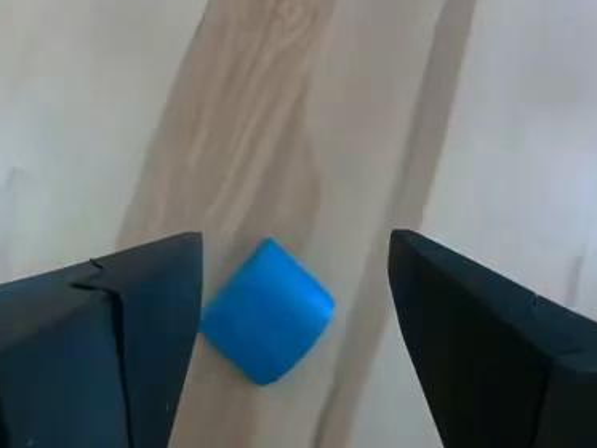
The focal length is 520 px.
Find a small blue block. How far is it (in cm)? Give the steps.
Pixel: (268, 309)
Endpoints: (227, 359), (307, 272)
Size in the image = √((307 - 227)² + (359 - 272)²) = 118 px
Actual size ≈ 3.7 cm
Depth = focal length · actual size / size in the image = 520 · 3.7 / 118 = 16.3 cm
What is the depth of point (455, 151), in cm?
20.5
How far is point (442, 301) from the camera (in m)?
0.081
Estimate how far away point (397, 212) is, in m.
0.194
